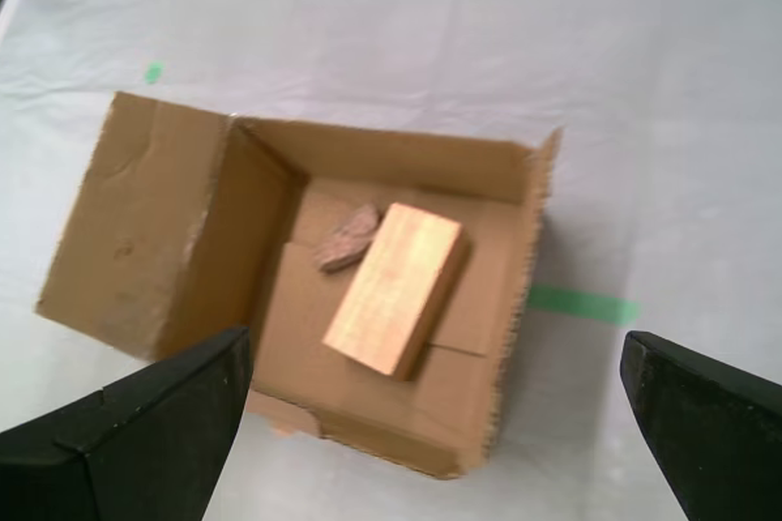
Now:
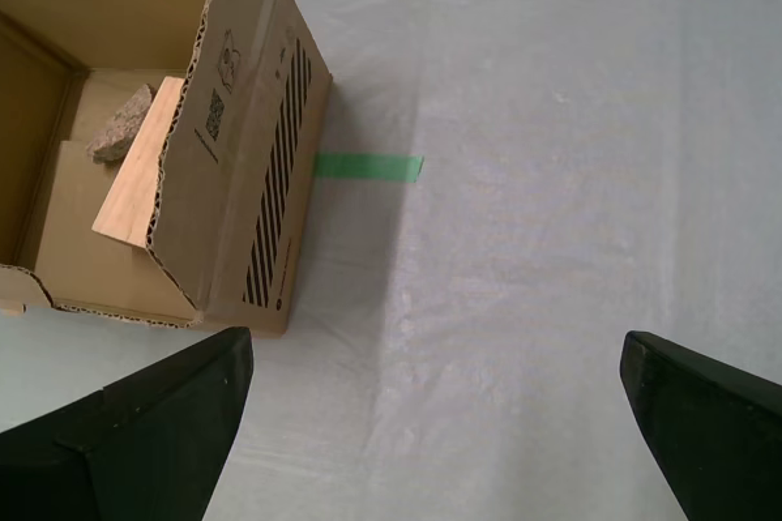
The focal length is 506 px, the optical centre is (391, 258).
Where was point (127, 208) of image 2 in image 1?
[357, 327]
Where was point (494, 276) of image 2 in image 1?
hidden
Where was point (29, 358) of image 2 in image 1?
[246, 440]
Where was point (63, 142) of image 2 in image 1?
[286, 244]
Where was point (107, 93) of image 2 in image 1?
[325, 202]
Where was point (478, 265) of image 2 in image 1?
hidden
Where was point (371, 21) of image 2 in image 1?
[583, 159]
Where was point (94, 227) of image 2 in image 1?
[326, 341]
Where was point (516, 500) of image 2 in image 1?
out of view
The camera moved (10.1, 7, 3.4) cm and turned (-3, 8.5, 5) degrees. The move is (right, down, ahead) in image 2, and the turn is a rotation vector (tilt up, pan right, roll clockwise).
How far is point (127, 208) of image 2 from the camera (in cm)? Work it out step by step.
Same point in image 1: (357, 327)
Lens distortion: small
Corrected for the turn = (357, 327) rotated by (3, -8.5, -5) degrees = (286, 307)
Disparity in x = 286 - 127 = 159 px
Pixels from centre = 286 - 391 = -105 px
Depth = (focal length * move right - pixels from centre * move ahead) / disparity = (506 * 10.1 - (-105) * 3.4) / 159 = (5110.6 - (-357)) / 159 = 5467.6 / 159 = 34.4 cm
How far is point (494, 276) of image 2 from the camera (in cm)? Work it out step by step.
Same point in image 1: hidden, so can't triangulate
Depth by eye ~ 32.9 cm
